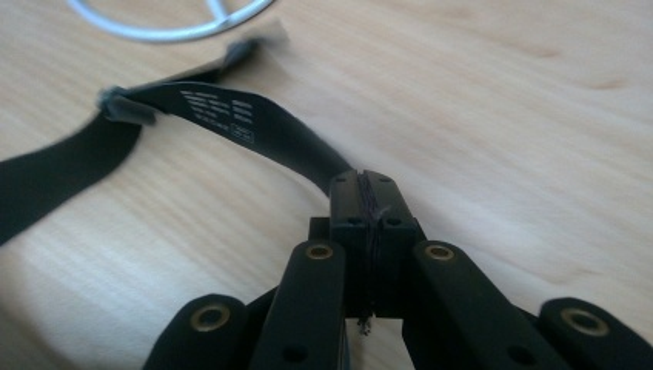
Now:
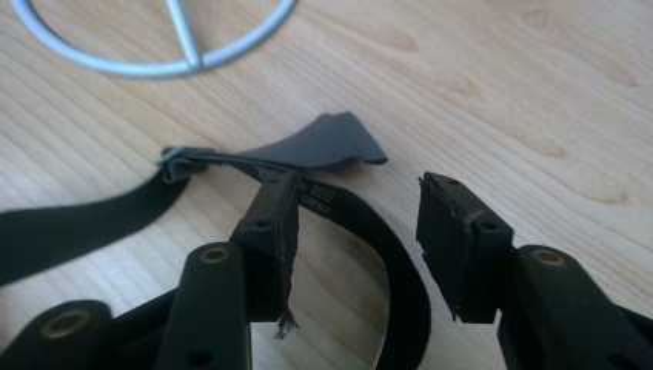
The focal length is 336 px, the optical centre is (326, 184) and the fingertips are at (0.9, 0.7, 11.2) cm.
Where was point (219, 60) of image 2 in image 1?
[244, 16]
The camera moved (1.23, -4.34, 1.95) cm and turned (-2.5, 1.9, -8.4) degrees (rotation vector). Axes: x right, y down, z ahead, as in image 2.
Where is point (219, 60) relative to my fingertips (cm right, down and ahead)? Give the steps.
Same point in image 1: (244, 16)
Lens distortion: small
With the camera's turn undone = (244, 16) rotated by (2.5, -1.9, 8.4) degrees = (257, -16)
Shift in y = -16 - 60 = -76 px
Pixels from centre = -16 - 184 = -200 px
Depth = (focal length * move down - pixels from centre * move ahead) / shift = (336 * (-4.34) - (-200) * 1.95) / (-76) = (-1458.24 - (-390)) / (-76) = -1068.24 / (-76) = 14.1 cm
Right of the camera = (x - centre x) * depth / focal length = (219 - 326) * 14.1 / 336 = -4.5 cm
Down from the camera = (y - centre y) * depth / focal length = (60 - 184) * 14.1 / 336 = -5.2 cm
From the fingertips = (right, down, depth) - fingertips = (-4.5, -5.2, 14.1) - (0.9, 0.7, 11.2) = (-5.4, -5.9, 2.9) cm
If I closed now, would that point be between the fingertips? no
